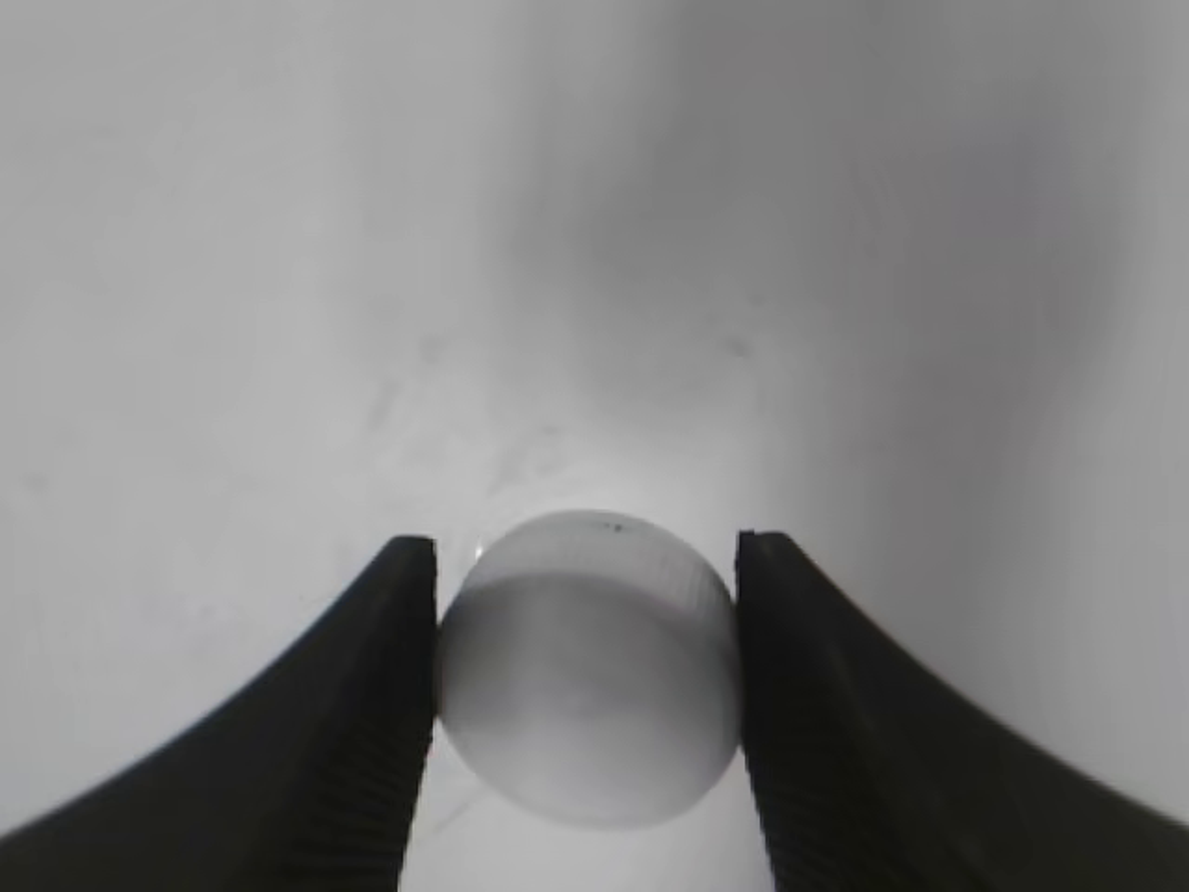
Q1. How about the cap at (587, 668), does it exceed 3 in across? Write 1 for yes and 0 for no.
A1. 0

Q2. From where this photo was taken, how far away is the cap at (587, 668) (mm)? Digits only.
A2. 108

